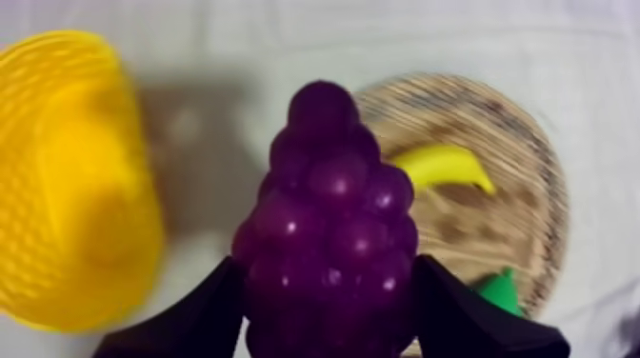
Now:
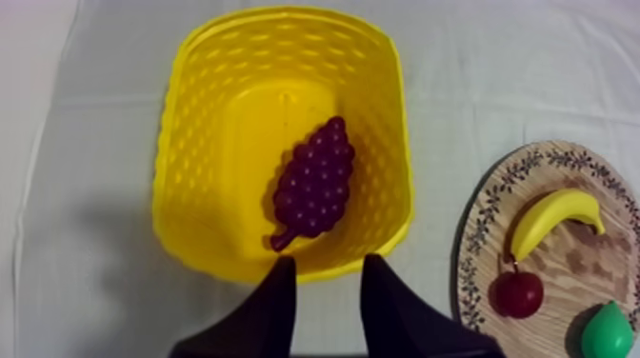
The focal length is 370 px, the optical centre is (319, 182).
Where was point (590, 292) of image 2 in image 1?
[474, 262]
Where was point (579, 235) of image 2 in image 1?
[457, 196]
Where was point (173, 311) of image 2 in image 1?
hidden
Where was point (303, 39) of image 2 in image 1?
[52, 60]
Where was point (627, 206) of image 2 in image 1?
[531, 147]
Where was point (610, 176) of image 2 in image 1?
[505, 111]
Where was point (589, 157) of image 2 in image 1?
[469, 91]
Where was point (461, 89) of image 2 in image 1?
[270, 34]
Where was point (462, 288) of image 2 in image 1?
hidden
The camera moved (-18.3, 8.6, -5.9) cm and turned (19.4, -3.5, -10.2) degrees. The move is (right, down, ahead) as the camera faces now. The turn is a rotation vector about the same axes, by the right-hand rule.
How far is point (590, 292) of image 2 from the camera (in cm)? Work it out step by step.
In image 1: (474, 262)
Lens distortion: too large to triangulate
Estimated depth ~ 35.4 cm
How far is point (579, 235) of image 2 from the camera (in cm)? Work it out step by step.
In image 1: (457, 196)
Lens distortion: too large to triangulate
Estimated depth ~ 37.3 cm
